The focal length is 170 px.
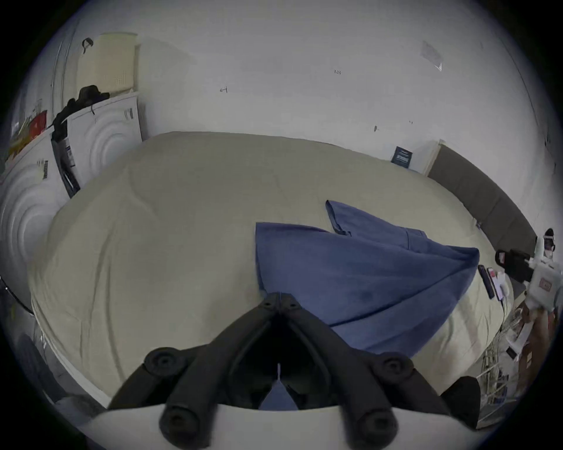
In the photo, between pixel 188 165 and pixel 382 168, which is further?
pixel 382 168

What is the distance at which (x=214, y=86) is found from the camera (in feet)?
2.312

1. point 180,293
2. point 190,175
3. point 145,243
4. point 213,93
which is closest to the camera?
point 180,293

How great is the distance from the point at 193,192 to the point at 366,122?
1063mm

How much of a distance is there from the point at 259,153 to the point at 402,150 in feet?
3.482

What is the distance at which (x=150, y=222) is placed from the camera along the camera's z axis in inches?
10.73

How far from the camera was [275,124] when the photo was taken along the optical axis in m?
0.883

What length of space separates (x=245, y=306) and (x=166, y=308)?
4.48 inches

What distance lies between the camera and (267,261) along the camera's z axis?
24.5 cm

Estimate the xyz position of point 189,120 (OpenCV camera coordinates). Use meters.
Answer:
(-0.604, -0.688, 0.834)

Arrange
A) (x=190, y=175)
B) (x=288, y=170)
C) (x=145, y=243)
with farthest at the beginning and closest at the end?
(x=288, y=170), (x=190, y=175), (x=145, y=243)

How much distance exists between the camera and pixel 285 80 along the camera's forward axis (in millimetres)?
700

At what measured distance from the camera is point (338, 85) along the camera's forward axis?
0.702m

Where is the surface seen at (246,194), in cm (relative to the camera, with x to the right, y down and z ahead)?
(-8.2, -7.4, 37.7)

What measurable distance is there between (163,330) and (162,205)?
0.882 ft

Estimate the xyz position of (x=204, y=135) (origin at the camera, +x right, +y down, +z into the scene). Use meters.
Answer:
(-0.429, -0.504, 0.775)

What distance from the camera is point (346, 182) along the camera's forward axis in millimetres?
503

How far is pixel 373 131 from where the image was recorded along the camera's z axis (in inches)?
34.46

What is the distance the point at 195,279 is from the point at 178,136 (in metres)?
0.916

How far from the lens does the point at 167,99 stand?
70.6 cm

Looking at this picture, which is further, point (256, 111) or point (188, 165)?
point (256, 111)

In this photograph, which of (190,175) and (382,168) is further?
(382,168)

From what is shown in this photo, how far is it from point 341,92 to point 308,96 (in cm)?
20.3
